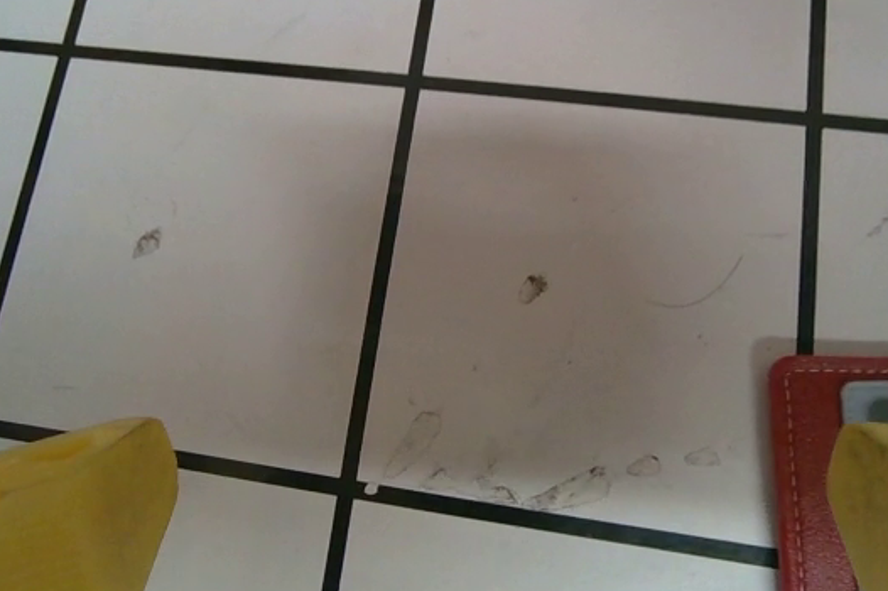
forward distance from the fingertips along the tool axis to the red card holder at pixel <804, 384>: 1.7 in.
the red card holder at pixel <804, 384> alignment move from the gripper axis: 2.6 in to the right and 1.0 in down.
